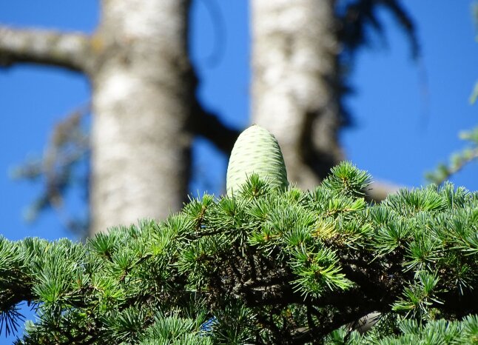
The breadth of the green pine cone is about 5.6 cm.
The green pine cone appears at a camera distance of 95.1 cm.
